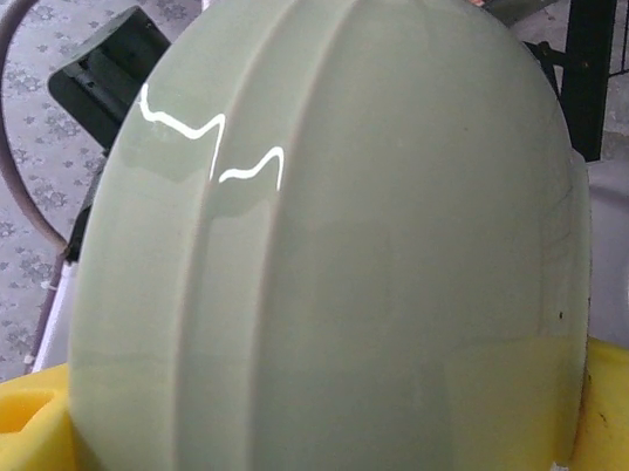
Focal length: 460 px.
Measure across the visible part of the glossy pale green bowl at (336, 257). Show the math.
Actual size ≈ 8.3 cm
Opposite edges: (90, 221), (588, 221)
Size in pixels = 588 − 90 = 498 px
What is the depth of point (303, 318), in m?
0.061
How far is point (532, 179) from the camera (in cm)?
7.2
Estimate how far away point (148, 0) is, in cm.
76.9
